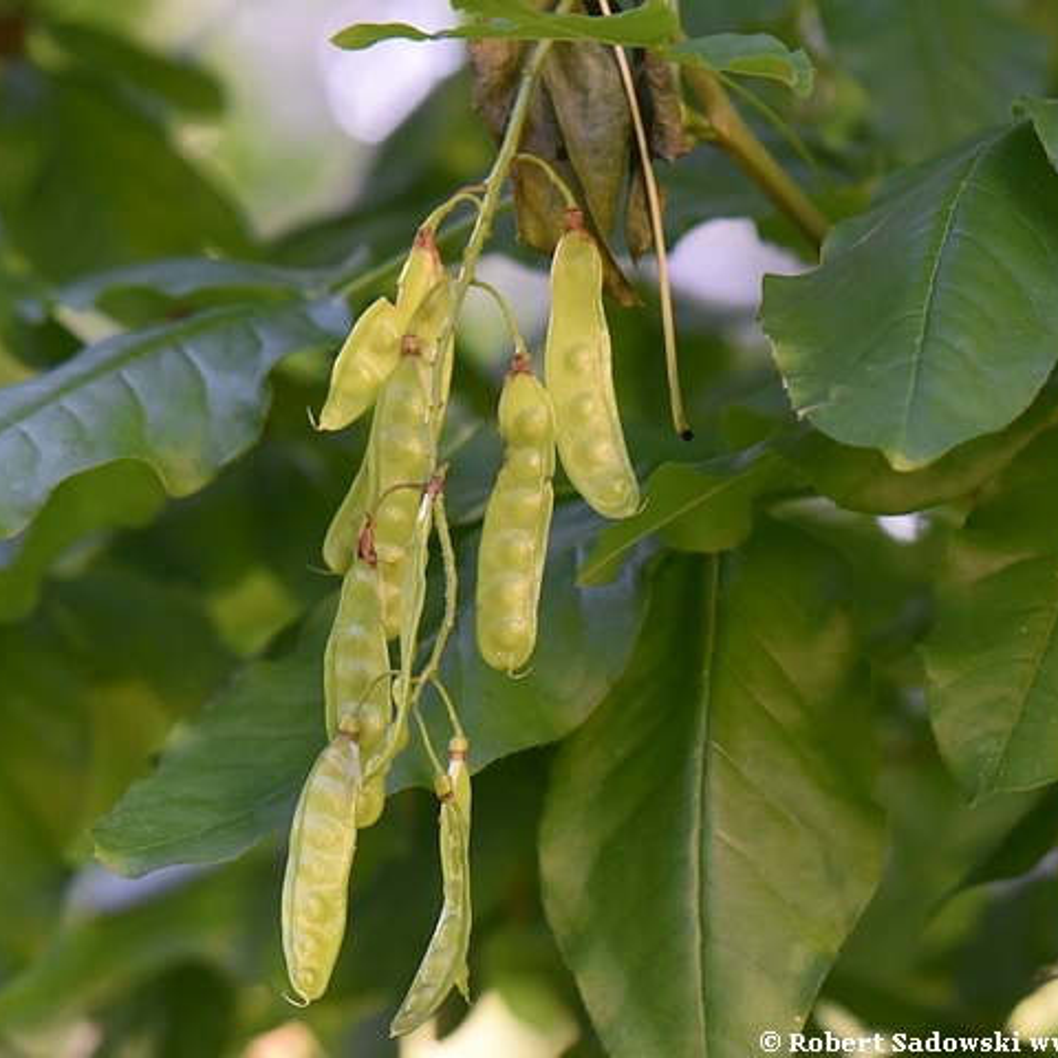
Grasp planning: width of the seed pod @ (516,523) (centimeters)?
0.9 cm.
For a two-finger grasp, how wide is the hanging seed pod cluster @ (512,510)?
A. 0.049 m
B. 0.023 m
A
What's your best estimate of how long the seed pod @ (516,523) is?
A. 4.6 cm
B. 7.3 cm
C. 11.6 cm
A
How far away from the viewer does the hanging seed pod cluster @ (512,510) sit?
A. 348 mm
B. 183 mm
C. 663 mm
A
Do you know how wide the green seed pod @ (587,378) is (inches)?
0.4 in.
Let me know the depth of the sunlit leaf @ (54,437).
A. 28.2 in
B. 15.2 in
B
